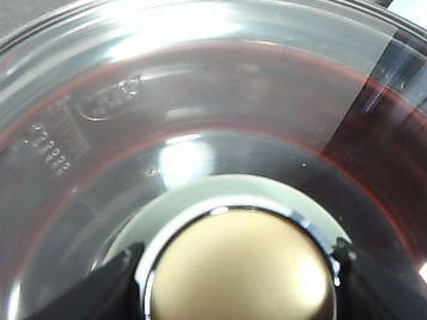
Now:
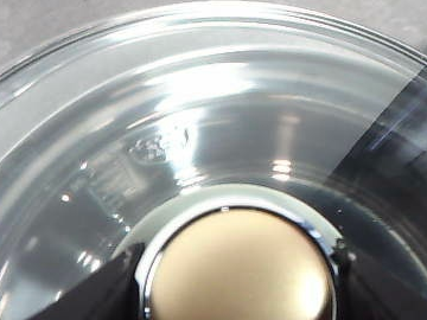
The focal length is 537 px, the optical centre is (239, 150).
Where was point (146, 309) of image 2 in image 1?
moved
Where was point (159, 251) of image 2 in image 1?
moved
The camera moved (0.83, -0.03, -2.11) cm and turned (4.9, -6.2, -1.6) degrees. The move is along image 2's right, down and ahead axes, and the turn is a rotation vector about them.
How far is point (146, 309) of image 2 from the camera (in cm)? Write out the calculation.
Match in image 1: it moved, so can't triangulate
Estimated depth ≈ 10.5 cm
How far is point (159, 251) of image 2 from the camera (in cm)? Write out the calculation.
Match in image 1: it moved, so can't triangulate
Estimated depth ≈ 10.9 cm
